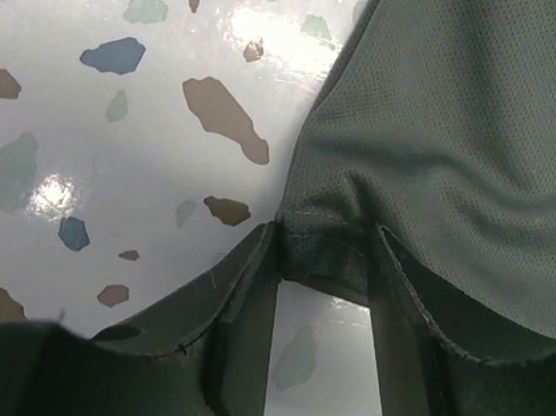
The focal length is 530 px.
Prompt: distance camera pixel (276, 89)
Use centimetres.
Response: The camera sees pixel (276, 89) at a depth of 14.7 centimeters.

Prompt: From this vantage point, how far off is pixel (339, 13) in centimetres?
Response: Seen from the camera, pixel (339, 13) lies at a depth of 14.5 centimeters.

Prompt: Is pixel (363, 15) in front of pixel (370, 344), as seen from the camera?
Response: Yep

Prompt: depth check: pixel (551, 230) beyond pixel (237, 262)?
Response: Yep

Prompt: What's the depth to pixel (293, 332) in centimetres?
Response: The depth at pixel (293, 332) is 16.4 centimeters.

Prompt: distance pixel (276, 89) and pixel (370, 344)
Use centimetres.
Response: A string stretched from pixel (276, 89) to pixel (370, 344) would measure 8.6 centimeters.

Prompt: Between pixel (293, 332) and pixel (339, 13), how far is it in centimetres?
Response: distance from pixel (339, 13) to pixel (293, 332) is roughly 9.6 centimeters

